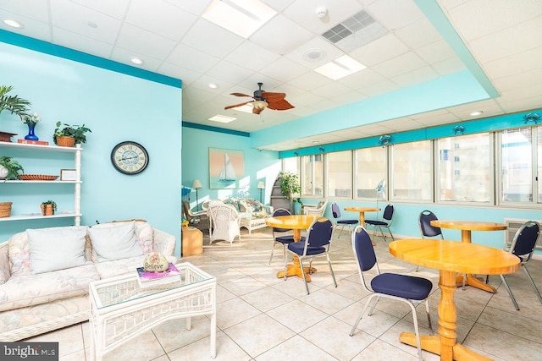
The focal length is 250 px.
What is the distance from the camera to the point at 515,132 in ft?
15.8

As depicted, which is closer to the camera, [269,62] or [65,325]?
[65,325]

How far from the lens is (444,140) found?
5754 mm

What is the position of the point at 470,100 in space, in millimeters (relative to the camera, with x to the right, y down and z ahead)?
(3111, -1255, 3855)

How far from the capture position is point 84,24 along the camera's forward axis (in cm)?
297

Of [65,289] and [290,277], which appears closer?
[65,289]

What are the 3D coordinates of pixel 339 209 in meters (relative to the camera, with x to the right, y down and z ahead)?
(1.94, 0.82, 7.03)

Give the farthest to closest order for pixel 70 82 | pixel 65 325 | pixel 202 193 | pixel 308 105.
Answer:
pixel 202 193, pixel 308 105, pixel 70 82, pixel 65 325

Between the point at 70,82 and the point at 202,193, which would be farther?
the point at 202,193

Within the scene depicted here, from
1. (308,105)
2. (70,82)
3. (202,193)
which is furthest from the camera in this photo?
(202,193)

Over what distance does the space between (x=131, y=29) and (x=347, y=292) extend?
4.19 metres

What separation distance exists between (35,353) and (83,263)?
0.94 meters

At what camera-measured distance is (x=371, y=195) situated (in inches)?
278

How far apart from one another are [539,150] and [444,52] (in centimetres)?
310

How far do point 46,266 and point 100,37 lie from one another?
2.82 metres

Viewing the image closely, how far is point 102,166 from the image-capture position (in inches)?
147

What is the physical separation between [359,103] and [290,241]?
134 inches

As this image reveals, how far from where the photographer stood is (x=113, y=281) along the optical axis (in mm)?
2004

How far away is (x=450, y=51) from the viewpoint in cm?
333

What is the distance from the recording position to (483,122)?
494cm

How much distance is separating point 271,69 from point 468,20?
2.51 meters

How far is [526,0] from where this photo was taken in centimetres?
188

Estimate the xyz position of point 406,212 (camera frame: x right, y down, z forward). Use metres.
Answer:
(3.38, 0.80, 6.15)
